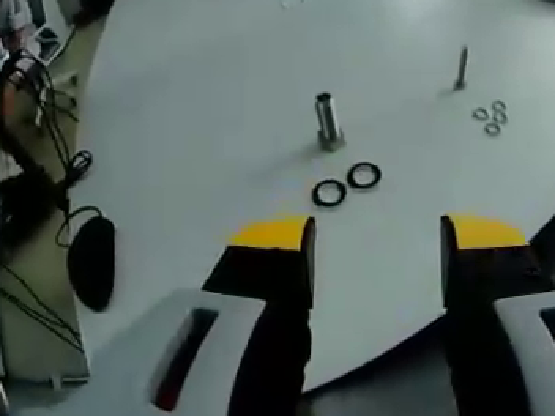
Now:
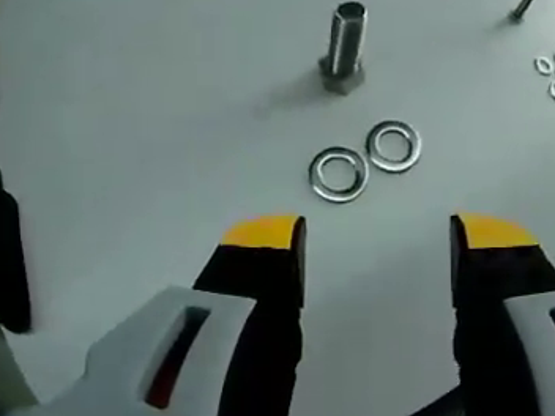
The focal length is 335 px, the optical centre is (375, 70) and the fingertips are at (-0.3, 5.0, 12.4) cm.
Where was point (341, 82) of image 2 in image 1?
[330, 144]
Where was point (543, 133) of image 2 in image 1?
[479, 159]
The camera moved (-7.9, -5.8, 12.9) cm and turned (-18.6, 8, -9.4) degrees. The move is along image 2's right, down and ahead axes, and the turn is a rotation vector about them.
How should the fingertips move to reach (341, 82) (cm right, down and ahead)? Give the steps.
Match in image 1: (330, 144)
Lens distortion: small
Without the rotation = (330, 144) rotated by (18.6, -8, 9.4) degrees = (279, 22)
Disparity in x = 279 − 341 = -62 px
Pixels from centre = 279 − 375 = -96 px
Depth = (focal length × move right − pixels from centre × move ahead) ÷ disparity = (335 × (-7.9) − (-96) × 12.9) ÷ (-62) = (-2646.5 − (-1238.4)) ÷ (-62) = -1408.1 ÷ (-62) = 22.7 cm
Right of the camera = (x − centre x) × depth ÷ focal length = (341 − 375) × 22.7 ÷ 335 = -2.3 cm
Down from the camera = (y − centre y) × depth ÷ focal length = (82 − 70) × 22.7 ÷ 335 = 0.8 cm
Offset = (right, down, depth) − fingertips = (-2.3, 0.8, 22.7) − (-0.3, 5.0, 12.4) = (-2.0, -4.2, 10.3) cm
Between the fingers? no
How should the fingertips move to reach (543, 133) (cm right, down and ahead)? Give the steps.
Match in image 1: (479, 159)
Lens distortion: too large to triangulate
Depth ≈ 24.0 cm
Right of the camera ≈ 13.4 cm
Down from the camera ≈ 5.0 cm
Offset = (right, down, depth) − fingertips = (13.4, 5.0, 24.0) − (-0.3, 5.0, 12.4) = (13.7, 0.0, 11.6) cm
Between the fingers? no
